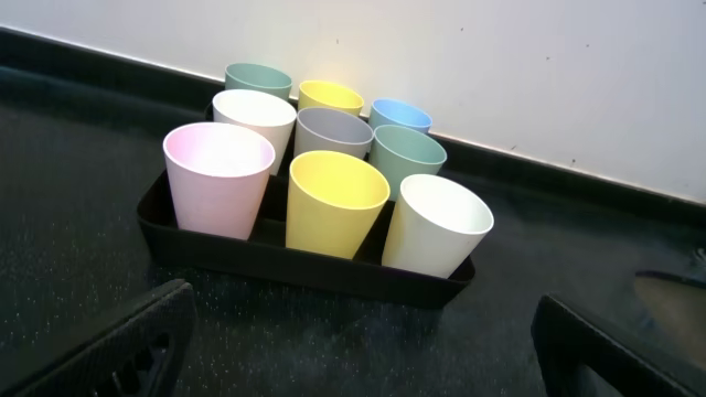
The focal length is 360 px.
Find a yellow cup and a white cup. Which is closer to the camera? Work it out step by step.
Yellow cup: pixel (339, 188), depth ≈ 32.9 cm
White cup: pixel (442, 233), depth ≈ 27.5 cm
Depths: 27.5 < 32.9
Closer to the camera: white cup
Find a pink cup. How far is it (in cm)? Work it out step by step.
Pixel: (218, 156)
Endpoints: (205, 231), (223, 124)
Apparent span = √((223 - 205)² + (231 - 124)²) = 109 px
Real span ≈ 9.1 cm
Depth = focal length × real span / apparent span = 360 × 9.1 / 109 = 30.1 cm
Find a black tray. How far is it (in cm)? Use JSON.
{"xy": [258, 258], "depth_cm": 28.5}
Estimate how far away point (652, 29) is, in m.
0.535
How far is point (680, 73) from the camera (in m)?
0.570
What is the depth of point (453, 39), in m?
0.539
